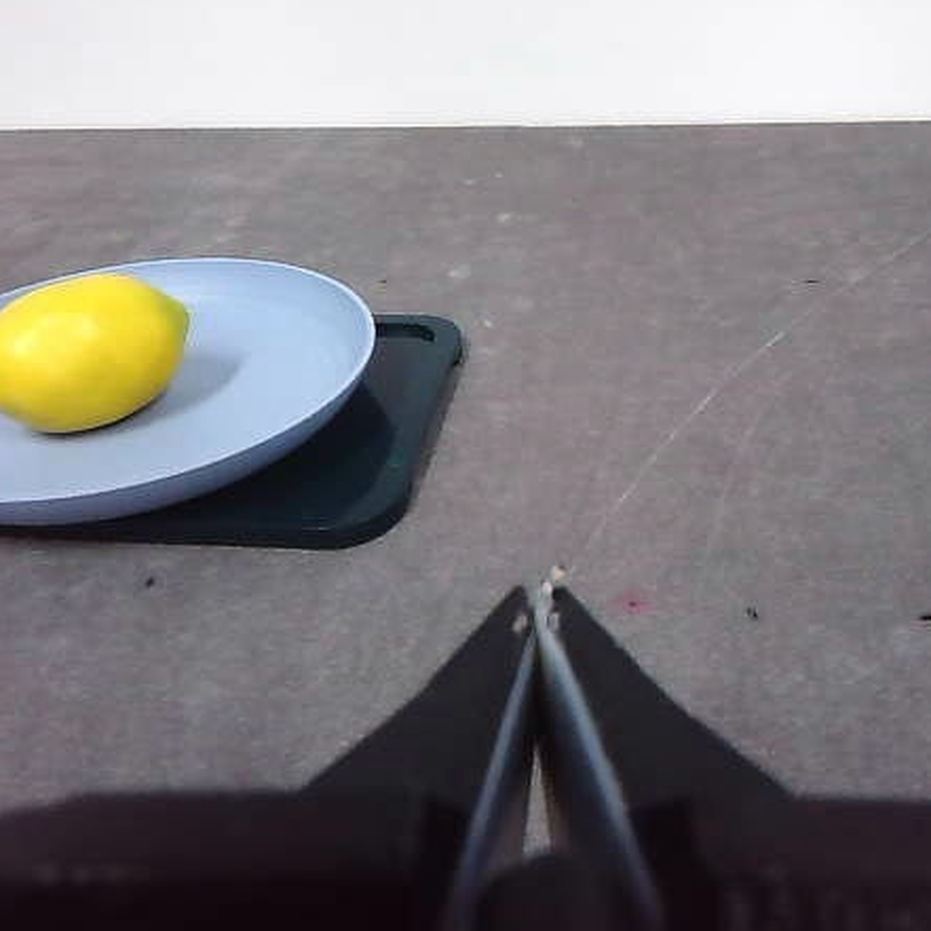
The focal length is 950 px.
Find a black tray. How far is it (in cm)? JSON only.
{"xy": [340, 488], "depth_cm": 35.1}
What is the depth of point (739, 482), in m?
0.357
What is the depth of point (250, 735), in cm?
26.8
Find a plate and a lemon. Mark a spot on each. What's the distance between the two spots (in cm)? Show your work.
Plate: pixel (279, 345), depth ≈ 42.7 cm
Lemon: pixel (79, 351), depth ≈ 35.0 cm
Gap in the image plane ≈ 5.3 cm
Depth gap = 42.7 − 35.0 = 7.7 cm
Total distance = √(gap in the image plane² + depth gap²) = √(5.3² + 7.7²) = 9.3 cm
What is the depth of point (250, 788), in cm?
25.4
